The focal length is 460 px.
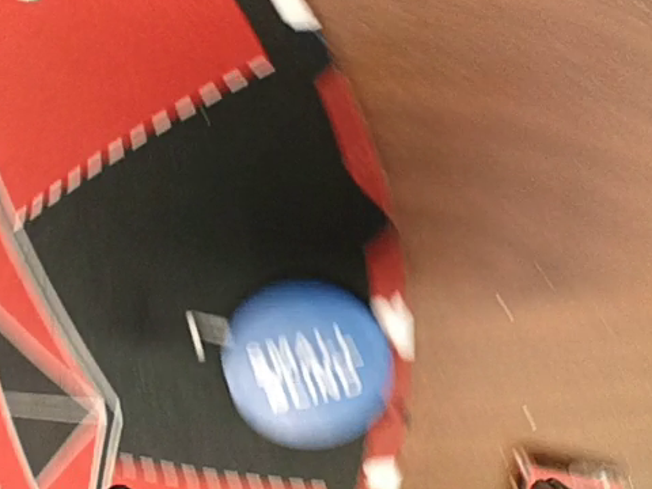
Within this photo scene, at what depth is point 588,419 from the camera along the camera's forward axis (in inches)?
6.14

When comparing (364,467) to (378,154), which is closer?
(378,154)

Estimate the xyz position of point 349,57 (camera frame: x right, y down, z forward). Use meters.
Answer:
(0.006, -0.052, 0.121)

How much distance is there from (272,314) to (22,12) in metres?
0.12

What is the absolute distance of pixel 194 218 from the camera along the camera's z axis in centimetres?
12.5

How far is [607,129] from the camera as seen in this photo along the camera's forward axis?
5.17 inches

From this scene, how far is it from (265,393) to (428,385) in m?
0.05

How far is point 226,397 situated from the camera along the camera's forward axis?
0.14 metres

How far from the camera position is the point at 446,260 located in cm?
13.6

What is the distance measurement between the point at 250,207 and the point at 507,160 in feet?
0.25

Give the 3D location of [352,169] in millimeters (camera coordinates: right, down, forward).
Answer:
(7, -21, 126)

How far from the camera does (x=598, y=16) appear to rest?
12.3cm

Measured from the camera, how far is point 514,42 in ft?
0.40

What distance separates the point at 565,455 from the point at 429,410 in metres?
0.07

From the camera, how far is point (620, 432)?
0.16 meters

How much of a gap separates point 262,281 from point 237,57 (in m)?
0.06

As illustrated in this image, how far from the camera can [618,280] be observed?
143 mm

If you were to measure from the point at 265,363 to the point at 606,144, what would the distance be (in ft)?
0.43

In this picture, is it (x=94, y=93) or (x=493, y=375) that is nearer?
(x=94, y=93)

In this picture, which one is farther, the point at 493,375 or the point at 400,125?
the point at 493,375

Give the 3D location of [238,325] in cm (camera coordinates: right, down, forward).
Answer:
(-2.6, 2.3, 13.1)
